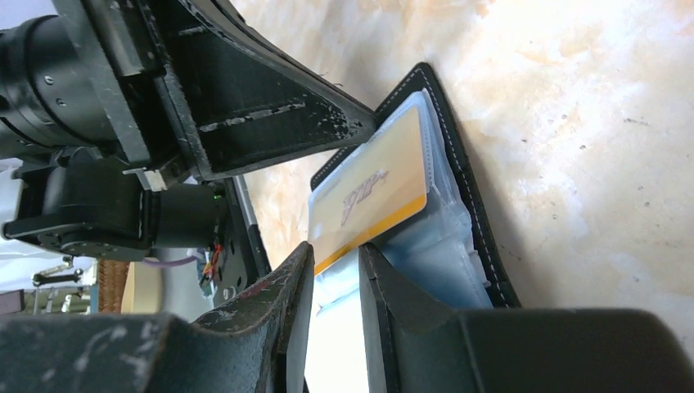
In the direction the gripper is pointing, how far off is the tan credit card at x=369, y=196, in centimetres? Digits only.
1.8
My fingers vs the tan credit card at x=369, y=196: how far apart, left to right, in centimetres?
1.3 right
